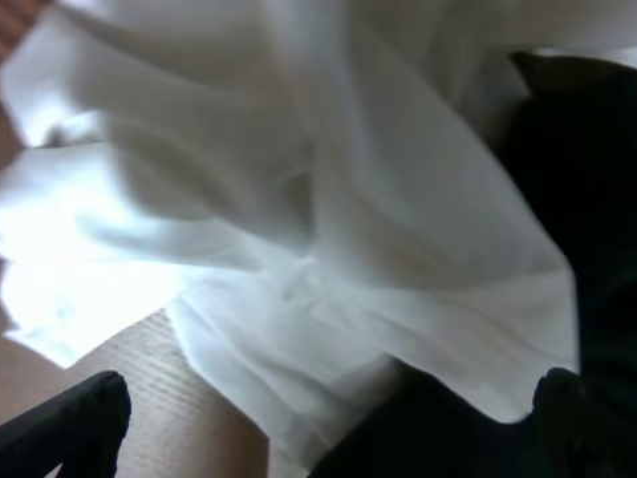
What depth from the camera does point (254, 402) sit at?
0.715 ft

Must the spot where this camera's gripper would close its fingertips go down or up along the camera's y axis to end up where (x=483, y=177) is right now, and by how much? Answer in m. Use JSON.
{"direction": "up", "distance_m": 0.049}

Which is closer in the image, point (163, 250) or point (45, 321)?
point (163, 250)

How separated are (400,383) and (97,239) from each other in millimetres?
157

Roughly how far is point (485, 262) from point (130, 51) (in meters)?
0.104

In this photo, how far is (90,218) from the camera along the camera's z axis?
124 millimetres

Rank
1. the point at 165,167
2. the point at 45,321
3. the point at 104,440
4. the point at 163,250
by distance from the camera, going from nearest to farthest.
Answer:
the point at 104,440
the point at 165,167
the point at 163,250
the point at 45,321

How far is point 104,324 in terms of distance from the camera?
184 mm

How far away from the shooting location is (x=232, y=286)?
0.189 metres

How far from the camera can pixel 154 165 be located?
10.8cm

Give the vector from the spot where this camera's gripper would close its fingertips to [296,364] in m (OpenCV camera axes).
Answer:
(-0.013, 0.028, 0.117)

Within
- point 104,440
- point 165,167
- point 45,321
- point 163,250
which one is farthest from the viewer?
point 45,321

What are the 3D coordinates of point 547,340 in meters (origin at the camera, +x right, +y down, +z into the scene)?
(0.069, 0.031, 0.126)

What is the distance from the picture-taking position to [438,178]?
104 mm

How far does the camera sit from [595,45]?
169 millimetres

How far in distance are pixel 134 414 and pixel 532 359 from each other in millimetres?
183

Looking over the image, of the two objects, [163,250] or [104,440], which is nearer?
[104,440]

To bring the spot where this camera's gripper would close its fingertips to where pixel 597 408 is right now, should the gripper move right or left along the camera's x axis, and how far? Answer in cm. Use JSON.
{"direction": "right", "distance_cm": 4.6}

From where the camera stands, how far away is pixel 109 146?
10.7 cm

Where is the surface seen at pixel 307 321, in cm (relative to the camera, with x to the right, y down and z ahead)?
(-0.5, 3.9, 20.4)

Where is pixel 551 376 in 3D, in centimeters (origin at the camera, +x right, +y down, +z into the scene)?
(4.9, 2.9, 8.9)

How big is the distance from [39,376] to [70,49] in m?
0.160

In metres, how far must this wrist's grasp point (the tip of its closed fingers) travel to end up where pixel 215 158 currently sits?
0.061

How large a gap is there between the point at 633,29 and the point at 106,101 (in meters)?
0.195

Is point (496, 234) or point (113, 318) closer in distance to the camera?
point (496, 234)

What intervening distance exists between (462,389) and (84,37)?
15.4cm

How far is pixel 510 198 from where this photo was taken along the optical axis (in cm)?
10.6
